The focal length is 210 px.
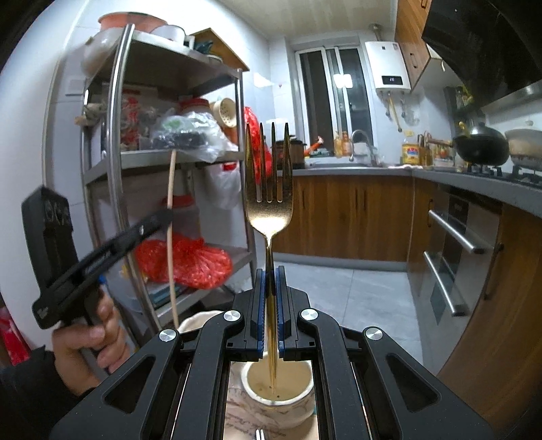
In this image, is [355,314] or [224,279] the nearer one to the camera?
[224,279]

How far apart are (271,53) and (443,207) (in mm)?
2169

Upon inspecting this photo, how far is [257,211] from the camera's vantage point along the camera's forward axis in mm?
128

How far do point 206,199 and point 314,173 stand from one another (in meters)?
0.795

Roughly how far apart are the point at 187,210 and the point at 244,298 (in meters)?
0.829

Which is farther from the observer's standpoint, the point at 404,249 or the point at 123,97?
the point at 404,249

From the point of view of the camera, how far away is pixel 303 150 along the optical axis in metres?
1.682

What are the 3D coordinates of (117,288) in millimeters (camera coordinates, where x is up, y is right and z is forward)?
(-214, -508, 524)

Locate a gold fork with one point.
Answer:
(269, 189)

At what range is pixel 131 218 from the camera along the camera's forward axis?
2.396ft

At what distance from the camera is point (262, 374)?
0.203 metres

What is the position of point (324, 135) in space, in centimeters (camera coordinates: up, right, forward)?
(92.0, 55.8, 200.1)

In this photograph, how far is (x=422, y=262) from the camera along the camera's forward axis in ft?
3.090

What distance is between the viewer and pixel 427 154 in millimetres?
1309

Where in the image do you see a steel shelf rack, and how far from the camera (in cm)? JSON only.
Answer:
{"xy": [115, 162], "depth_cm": 35.4}

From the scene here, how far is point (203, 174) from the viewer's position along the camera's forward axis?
1.092m

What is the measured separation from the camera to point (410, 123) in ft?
4.750

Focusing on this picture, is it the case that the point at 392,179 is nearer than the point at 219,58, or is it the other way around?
the point at 219,58

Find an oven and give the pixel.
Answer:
(454, 244)

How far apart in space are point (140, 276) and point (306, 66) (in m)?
2.469
